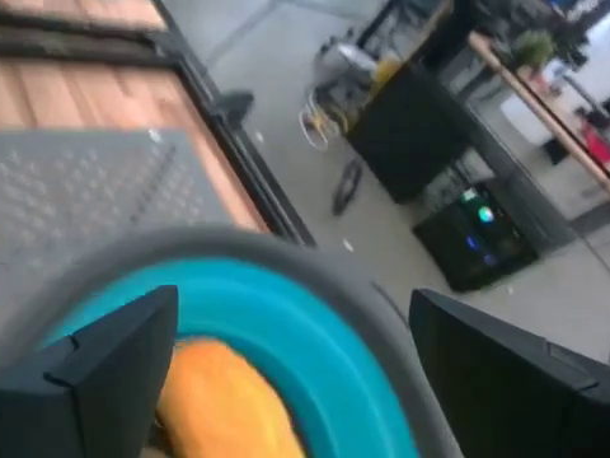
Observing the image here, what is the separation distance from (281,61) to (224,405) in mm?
2813

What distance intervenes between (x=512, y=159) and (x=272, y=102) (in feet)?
4.378

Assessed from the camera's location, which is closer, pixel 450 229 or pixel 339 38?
pixel 450 229

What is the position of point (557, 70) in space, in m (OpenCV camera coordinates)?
(1.560, -0.985, 2.718)

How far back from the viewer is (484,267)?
2.294 meters

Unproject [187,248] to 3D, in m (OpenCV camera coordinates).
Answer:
(-0.055, 0.009, 0.186)

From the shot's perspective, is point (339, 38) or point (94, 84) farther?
point (339, 38)

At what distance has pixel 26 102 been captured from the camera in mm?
435

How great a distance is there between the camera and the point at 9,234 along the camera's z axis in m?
0.208

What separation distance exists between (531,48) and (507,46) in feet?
0.584

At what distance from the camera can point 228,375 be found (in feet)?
0.609

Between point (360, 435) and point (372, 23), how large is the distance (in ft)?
11.556

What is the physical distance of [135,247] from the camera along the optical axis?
0.545ft

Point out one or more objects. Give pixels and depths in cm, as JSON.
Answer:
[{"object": "fruit", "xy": [223, 397], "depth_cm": 17.9}]

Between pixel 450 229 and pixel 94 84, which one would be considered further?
pixel 450 229

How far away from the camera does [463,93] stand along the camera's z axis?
267.7 centimetres

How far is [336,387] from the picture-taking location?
23.1 centimetres

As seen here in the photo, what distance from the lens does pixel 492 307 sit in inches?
96.51
